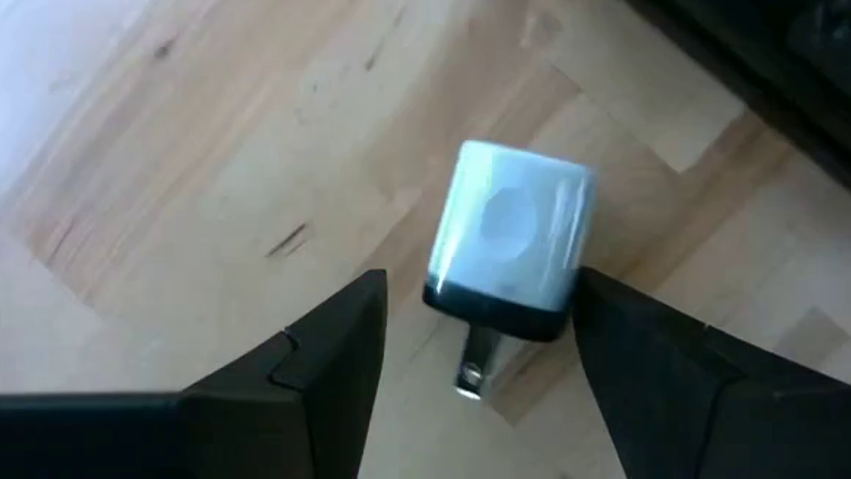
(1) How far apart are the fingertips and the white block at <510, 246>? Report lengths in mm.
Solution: 23 mm
